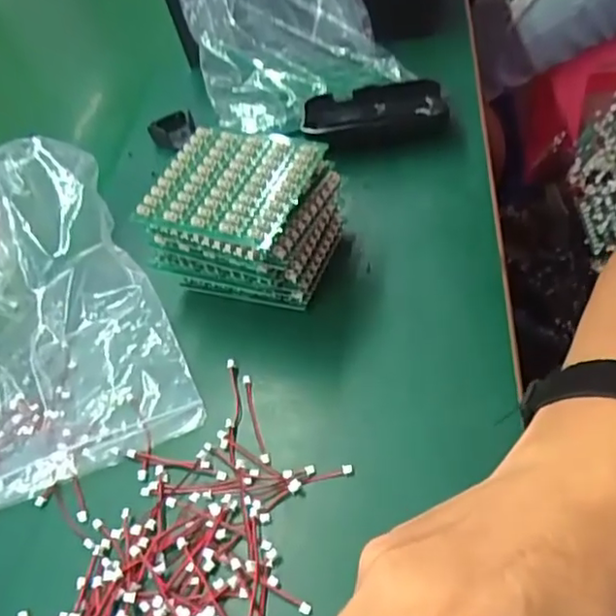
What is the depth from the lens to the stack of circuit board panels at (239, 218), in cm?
38.1
